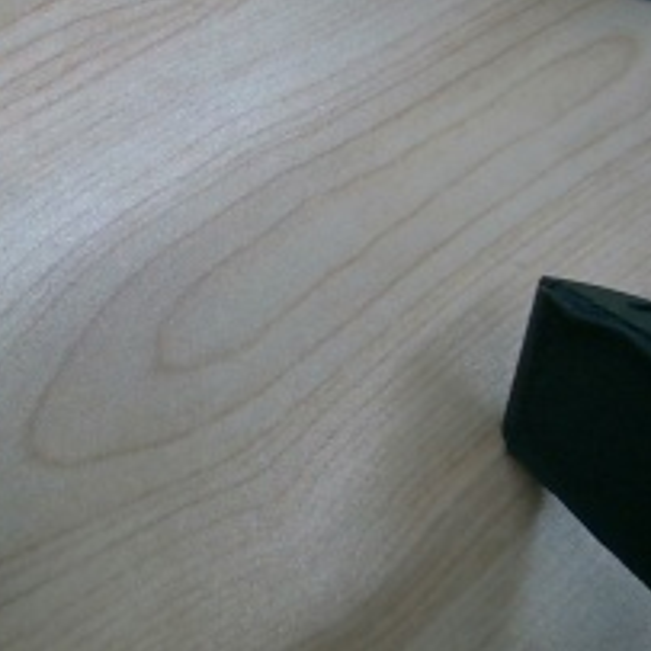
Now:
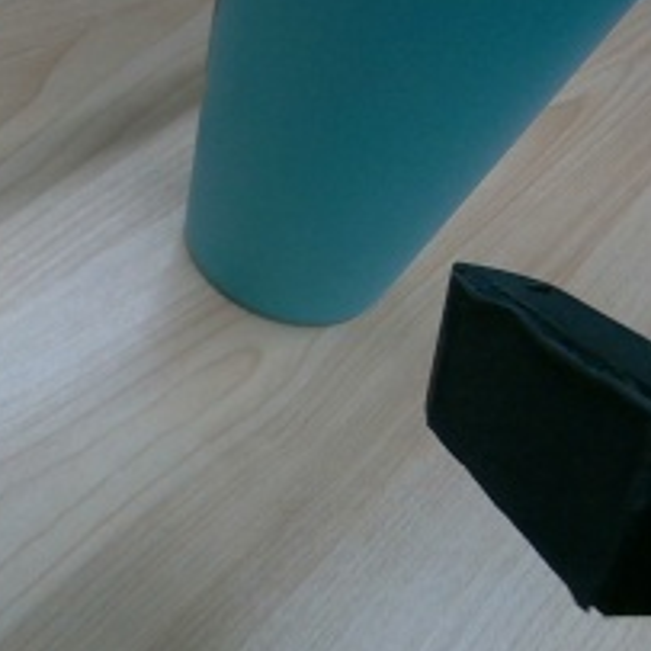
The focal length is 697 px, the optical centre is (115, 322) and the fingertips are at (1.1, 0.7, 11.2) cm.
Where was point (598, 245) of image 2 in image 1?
out of view
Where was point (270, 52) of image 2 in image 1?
out of view
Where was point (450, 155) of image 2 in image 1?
out of view
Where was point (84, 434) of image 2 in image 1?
[400, 137]
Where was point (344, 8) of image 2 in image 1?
out of view
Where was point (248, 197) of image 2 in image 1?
out of view
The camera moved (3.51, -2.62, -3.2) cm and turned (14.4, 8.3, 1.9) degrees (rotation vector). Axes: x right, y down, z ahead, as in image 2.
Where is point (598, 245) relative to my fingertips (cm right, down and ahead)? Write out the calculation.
In image 1: out of view, so can't triangulate
Depth by eye: about 21.5 cm
Right of the camera: about 15.1 cm
Down from the camera: about -2.4 cm
Offset = (right, down, depth) - fingertips = (15.1, -2.4, 21.5) - (1.1, 0.7, 11.2) = (14.0, -3.1, 10.3) cm
Is that point where the fingertips would close? no
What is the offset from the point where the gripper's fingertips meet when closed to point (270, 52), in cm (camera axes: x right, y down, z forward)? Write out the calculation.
In image 1: out of view, so can't triangulate
Depth by eye: about 13.2 cm
Right of the camera = (x - centre x) * depth / focal length = (270 - 115) * 13.2 / 697 = 2.9 cm
Down from the camera = (y - centre y) * depth / focal length = (52 - 322) * 13.2 / 697 = -5.1 cm
Offset = (right, down, depth) - fingertips = (2.9, -5.1, 13.2) - (1.1, 0.7, 11.2) = (1.8, -5.8, 2.0) cm
Is that point where the fingertips would close? no
